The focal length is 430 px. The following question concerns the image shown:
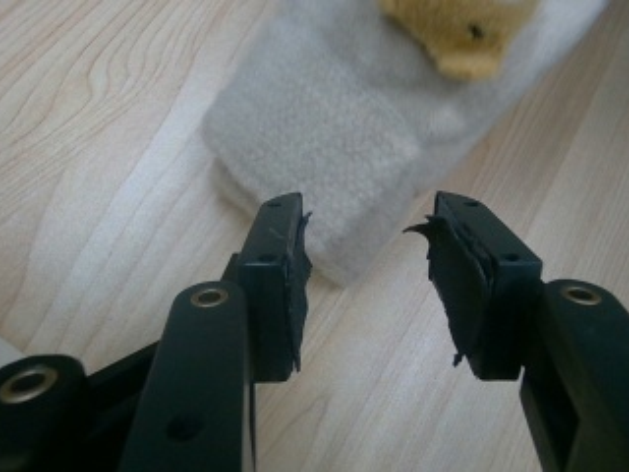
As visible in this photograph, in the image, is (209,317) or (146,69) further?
(146,69)

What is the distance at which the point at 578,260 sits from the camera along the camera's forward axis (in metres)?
0.188

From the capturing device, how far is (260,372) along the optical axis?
84mm

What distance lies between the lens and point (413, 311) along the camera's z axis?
170mm

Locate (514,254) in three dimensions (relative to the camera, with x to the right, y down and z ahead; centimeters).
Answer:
(3.7, 0.3, 7.6)

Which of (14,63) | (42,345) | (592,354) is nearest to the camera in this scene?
(592,354)

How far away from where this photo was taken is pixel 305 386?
0.507 ft

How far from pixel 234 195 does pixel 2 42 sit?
0.122 m

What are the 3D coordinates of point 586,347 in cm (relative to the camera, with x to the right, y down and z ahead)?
(4.0, 1.6, 5.9)

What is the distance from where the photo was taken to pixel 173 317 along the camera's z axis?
0.071 meters

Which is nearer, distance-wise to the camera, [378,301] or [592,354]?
[592,354]

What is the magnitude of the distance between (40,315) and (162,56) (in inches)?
4.73

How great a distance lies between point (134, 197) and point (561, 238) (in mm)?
187

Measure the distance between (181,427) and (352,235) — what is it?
11.2cm

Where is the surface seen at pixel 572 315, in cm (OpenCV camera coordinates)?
(4.2, 1.3, 6.7)

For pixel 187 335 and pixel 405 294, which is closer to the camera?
pixel 187 335

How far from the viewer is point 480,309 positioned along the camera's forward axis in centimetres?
7.7

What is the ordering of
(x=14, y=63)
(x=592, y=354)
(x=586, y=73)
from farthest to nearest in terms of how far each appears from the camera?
(x=586, y=73)
(x=14, y=63)
(x=592, y=354)

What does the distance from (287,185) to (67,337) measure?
93 millimetres

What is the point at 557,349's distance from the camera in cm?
6.5

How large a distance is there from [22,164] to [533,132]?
23.0 cm

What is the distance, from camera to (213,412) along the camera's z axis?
0.175 ft

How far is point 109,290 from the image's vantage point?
159 mm
